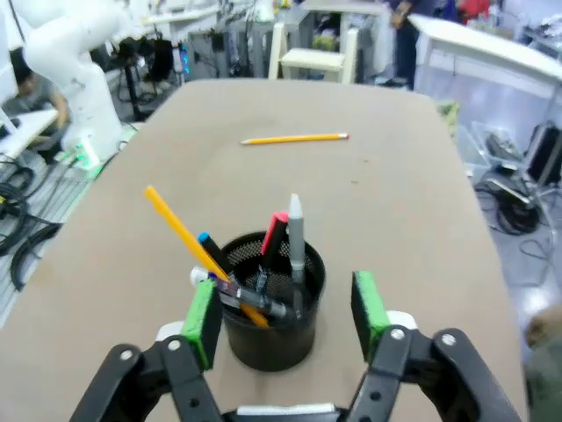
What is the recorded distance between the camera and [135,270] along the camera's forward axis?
0.34m

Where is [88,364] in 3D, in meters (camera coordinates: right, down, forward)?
(-0.193, 0.147, 0.253)

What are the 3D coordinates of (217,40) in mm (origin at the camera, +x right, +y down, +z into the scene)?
(-497, -1363, 2173)

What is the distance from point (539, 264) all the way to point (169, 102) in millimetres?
1938

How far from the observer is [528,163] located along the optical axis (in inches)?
71.38

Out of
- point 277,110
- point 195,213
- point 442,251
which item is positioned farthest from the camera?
point 277,110

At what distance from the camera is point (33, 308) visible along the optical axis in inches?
11.51

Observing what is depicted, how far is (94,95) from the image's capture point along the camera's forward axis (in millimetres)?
611

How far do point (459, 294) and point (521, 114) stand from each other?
377.0cm

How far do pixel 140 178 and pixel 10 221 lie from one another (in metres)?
0.47

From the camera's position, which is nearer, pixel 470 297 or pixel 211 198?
pixel 470 297

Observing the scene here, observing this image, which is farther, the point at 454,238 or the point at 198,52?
the point at 198,52

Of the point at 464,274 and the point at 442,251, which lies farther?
the point at 442,251

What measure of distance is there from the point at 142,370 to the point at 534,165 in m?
2.71

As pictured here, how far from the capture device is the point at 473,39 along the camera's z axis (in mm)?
1345

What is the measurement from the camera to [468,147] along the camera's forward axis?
196.7 cm

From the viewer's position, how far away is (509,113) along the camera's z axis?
275.3 centimetres

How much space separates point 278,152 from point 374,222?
19.6cm

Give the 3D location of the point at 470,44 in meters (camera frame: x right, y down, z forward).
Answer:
(0.931, -0.852, 1.212)

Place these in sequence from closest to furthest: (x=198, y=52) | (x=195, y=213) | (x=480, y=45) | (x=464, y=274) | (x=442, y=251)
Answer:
(x=464, y=274) < (x=442, y=251) < (x=195, y=213) < (x=480, y=45) < (x=198, y=52)

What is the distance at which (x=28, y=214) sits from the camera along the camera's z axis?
0.58m

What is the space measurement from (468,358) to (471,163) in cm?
226.1

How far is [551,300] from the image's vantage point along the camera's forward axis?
1.20m
